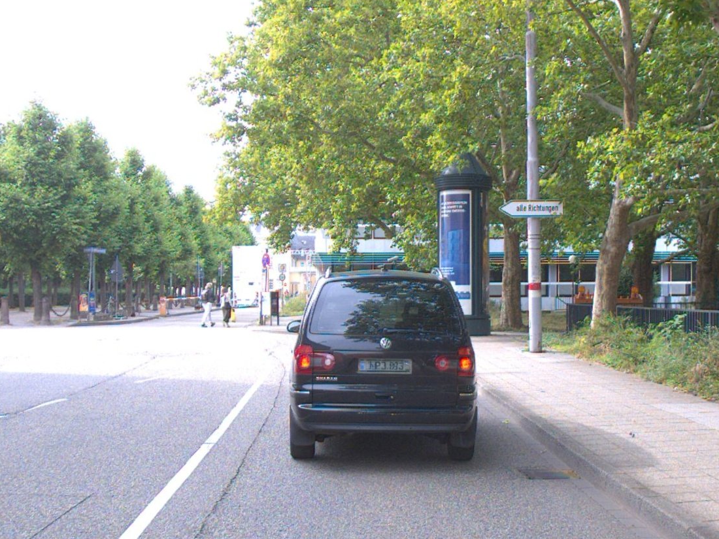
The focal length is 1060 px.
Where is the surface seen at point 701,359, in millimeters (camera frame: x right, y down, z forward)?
(4785, 1192, 14636)

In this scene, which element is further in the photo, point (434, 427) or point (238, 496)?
point (434, 427)

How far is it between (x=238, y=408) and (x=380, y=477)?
203 inches

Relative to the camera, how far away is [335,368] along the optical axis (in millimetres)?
8970

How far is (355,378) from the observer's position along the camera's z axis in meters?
8.92

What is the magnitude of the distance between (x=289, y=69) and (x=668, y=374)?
1636 cm

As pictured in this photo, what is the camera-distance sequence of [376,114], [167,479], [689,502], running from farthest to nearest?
[376,114] > [167,479] > [689,502]

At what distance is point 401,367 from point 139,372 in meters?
11.7

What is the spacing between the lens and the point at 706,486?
303 inches

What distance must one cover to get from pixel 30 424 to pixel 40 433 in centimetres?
72

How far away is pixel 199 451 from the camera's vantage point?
405 inches

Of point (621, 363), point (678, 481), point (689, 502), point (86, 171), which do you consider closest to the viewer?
point (689, 502)

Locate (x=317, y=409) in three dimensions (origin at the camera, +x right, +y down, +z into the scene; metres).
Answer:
(-0.36, 1.14, 9.01)

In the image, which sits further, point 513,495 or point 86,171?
point 86,171

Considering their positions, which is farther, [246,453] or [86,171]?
[86,171]

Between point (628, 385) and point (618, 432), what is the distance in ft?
15.6

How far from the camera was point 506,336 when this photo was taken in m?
28.9

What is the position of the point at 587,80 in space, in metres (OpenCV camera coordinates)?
(5.41, -4.25, 24.94)

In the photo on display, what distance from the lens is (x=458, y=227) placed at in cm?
3007

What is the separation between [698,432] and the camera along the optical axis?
1037cm

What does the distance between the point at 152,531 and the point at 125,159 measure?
213 feet

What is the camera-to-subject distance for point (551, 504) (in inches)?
316

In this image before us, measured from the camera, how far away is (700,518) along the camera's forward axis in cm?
671
